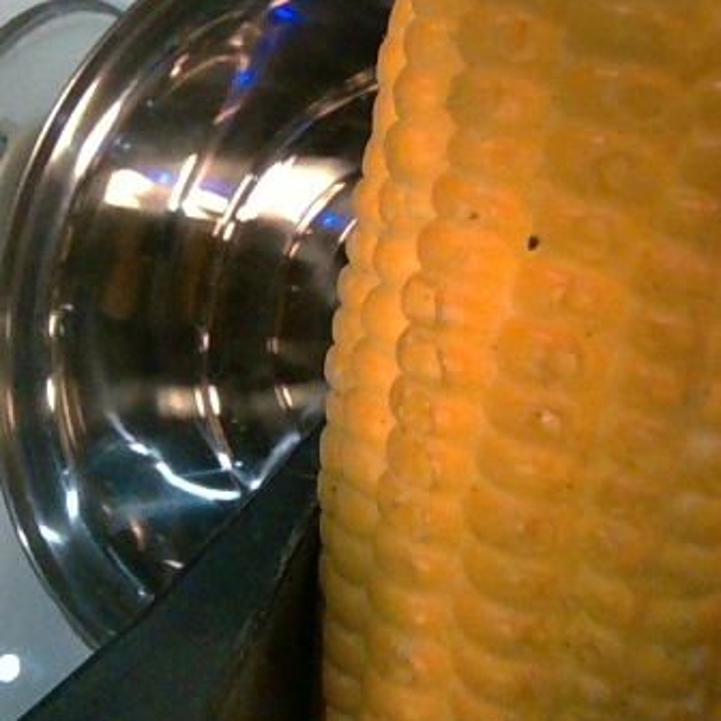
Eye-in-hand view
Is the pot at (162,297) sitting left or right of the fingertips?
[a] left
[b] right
[a] left
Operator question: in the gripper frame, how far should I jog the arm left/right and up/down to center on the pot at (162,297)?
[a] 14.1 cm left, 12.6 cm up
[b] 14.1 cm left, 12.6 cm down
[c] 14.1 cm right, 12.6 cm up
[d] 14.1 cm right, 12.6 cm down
[b] 14.1 cm left, 12.6 cm down
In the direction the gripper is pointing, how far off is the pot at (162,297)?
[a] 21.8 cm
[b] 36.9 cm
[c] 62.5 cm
[a] 21.8 cm
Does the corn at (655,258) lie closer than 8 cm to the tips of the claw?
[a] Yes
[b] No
[a] Yes
